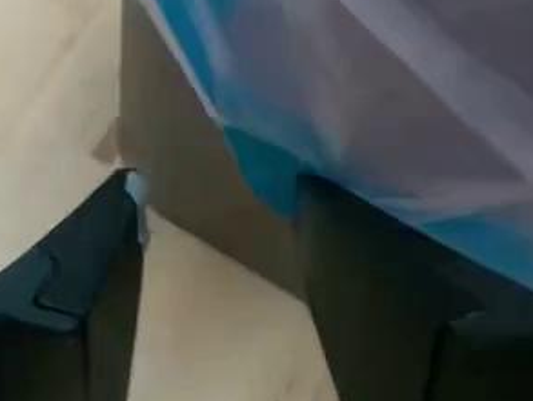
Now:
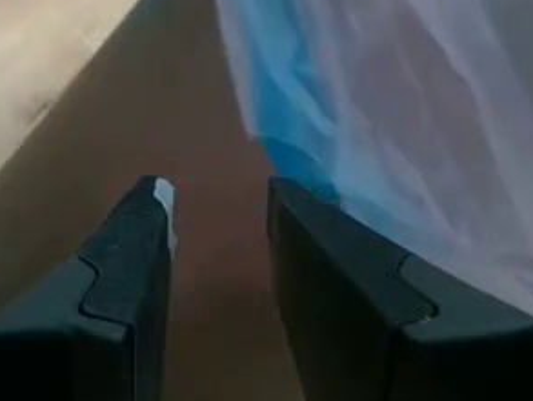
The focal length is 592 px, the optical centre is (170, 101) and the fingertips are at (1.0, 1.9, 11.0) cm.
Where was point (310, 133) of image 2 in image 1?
[267, 116]
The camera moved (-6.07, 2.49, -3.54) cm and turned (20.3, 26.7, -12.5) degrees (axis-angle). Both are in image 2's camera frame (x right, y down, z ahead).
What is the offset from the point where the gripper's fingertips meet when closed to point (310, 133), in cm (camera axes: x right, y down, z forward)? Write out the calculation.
In image 1: (267, 116)
Lens distortion: small
With the camera's turn undone = (267, 116) rotated by (-20.3, -26.7, 12.5) degrees = (-52, 335)
Disparity in x = -52 - 310 = -362 px
Pixels from centre = -52 - 170 = -222 px
Depth = (focal length · move right - pixels from centre · move ahead) / disparity = (592 · (-6.07) - (-222) · (-3.54)) / (-362) = (-3593.44 - 785.88) / (-362) = -4379.32 / (-362) = 12.1 cm
Right of the camera = (x - centre x) · depth / focal length = (310 - 170) · 12.1 / 592 = 2.9 cm
Down from the camera = (y - centre y) · depth / focal length = (133 - 101) · 12.1 / 592 = 0.7 cm
Offset = (right, down, depth) - fingertips = (2.9, 0.7, 12.1) - (1.0, 1.9, 11.0) = (1.9, -1.2, 1.1) cm
Would the fingertips close on that exact spot? no
